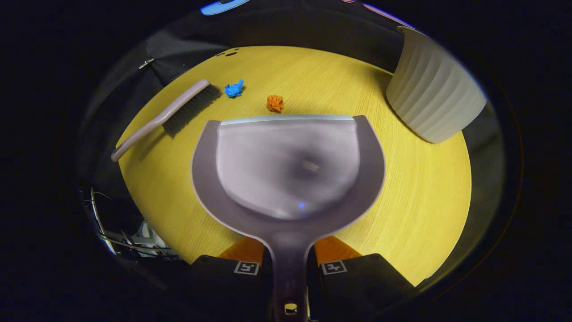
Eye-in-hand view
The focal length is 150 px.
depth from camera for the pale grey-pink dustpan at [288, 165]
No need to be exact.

About 0.16 metres

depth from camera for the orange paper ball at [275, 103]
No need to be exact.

About 0.20 metres

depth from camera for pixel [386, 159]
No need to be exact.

About 0.18 metres

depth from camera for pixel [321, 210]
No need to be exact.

About 0.15 metres

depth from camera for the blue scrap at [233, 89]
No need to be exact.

About 0.22 metres

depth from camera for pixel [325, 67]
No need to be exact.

About 0.27 metres

